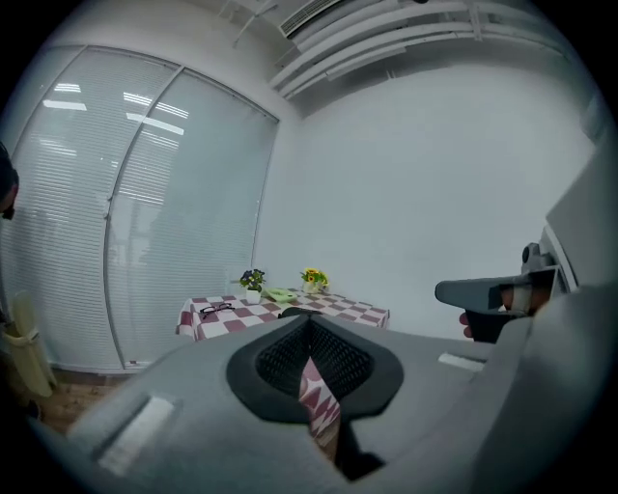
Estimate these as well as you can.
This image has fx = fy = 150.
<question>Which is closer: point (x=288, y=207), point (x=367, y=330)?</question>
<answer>point (x=367, y=330)</answer>
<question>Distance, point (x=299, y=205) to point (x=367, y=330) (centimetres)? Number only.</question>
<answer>122.7</answer>
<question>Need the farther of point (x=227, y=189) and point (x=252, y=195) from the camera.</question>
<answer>point (x=252, y=195)</answer>
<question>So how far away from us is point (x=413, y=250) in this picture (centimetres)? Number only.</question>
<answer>67.3</answer>
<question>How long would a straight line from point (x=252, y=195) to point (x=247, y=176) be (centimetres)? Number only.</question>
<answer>16.2</answer>
